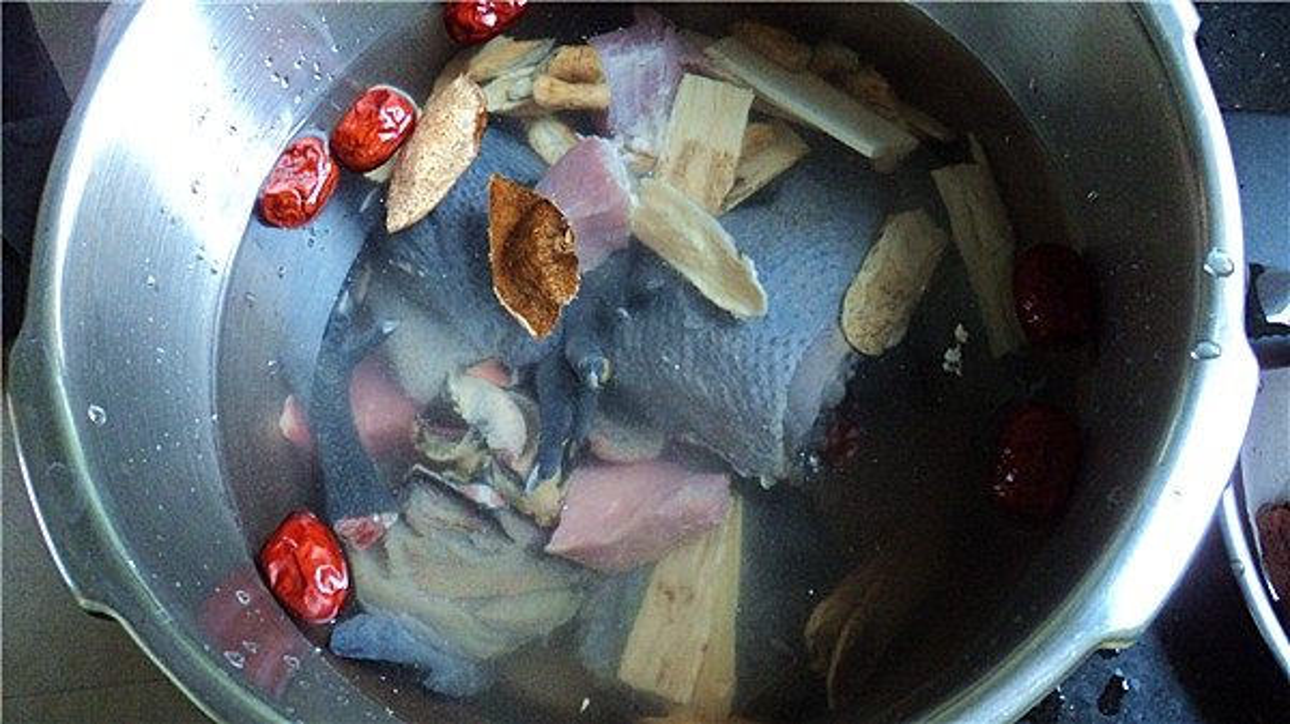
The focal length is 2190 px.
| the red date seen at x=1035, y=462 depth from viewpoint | 52.0 cm |
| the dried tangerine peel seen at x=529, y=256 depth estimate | 55.5 cm |
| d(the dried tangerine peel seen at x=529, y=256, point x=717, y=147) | 6.0 cm |
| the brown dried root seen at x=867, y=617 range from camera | 53.1 cm |
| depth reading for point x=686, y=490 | 54.7 cm |
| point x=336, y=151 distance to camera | 56.9 cm |
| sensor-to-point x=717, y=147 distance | 57.5 cm |
